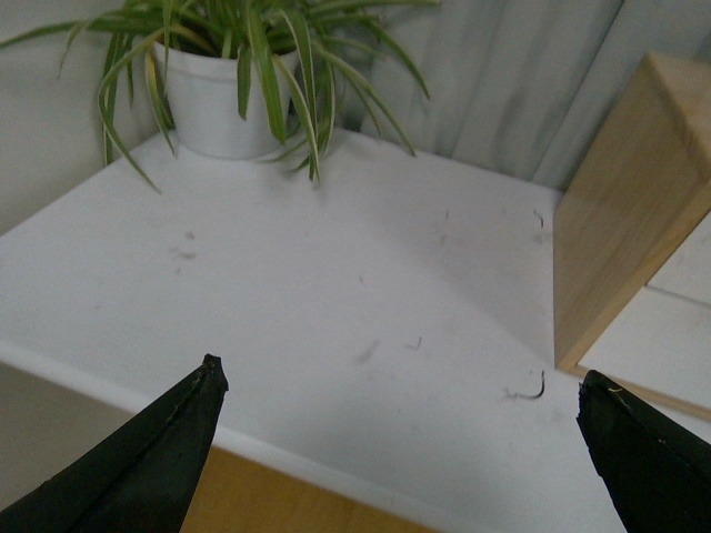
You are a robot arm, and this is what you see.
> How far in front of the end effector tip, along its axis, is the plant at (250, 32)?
Approx. 16.7 inches.
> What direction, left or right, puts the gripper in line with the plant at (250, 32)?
Left.
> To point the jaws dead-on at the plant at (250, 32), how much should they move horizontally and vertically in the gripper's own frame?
Left 4.5 inches / up 2.3 inches.
